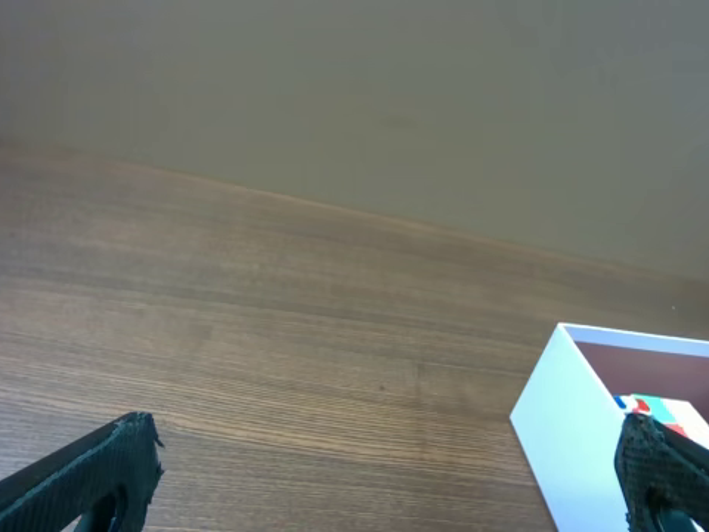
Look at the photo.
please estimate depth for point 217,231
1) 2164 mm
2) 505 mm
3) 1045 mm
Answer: 2
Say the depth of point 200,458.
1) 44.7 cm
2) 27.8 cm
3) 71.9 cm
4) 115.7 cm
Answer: 2
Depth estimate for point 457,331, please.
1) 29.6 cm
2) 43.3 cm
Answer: 2
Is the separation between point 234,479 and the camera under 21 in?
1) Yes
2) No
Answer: 1
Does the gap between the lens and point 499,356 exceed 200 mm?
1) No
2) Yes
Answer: 2
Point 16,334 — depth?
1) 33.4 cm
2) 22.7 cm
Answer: 1
